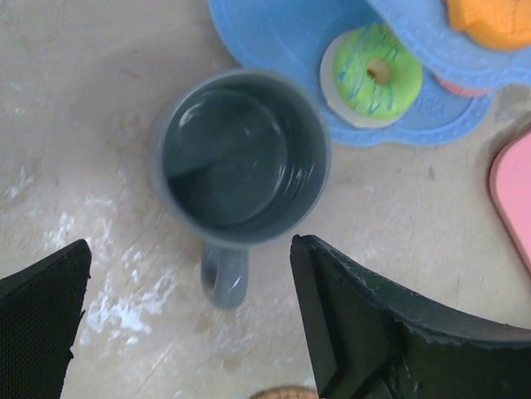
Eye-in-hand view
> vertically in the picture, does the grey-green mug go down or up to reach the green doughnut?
up
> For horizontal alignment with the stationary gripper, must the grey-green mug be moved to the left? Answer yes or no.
yes
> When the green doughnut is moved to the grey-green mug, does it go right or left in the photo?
left
